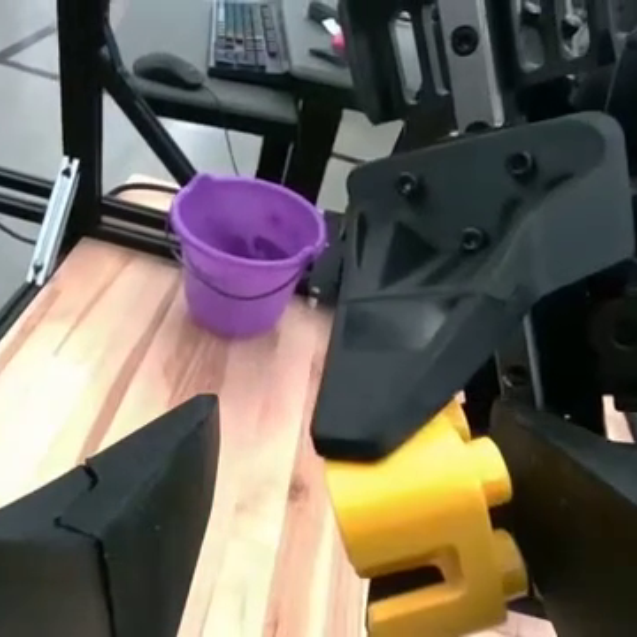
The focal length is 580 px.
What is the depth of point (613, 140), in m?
0.110
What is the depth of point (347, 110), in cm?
99.9
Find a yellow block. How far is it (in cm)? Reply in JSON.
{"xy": [414, 498], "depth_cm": 7.8}
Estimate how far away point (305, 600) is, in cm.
46.5
